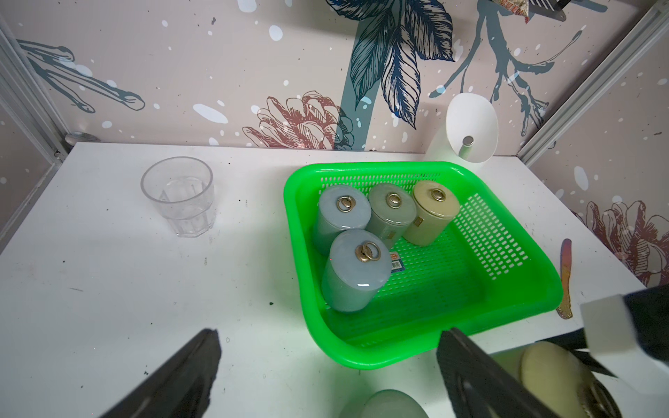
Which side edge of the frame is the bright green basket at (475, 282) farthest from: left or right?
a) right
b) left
b
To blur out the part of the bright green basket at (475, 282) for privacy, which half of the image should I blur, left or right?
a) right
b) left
a
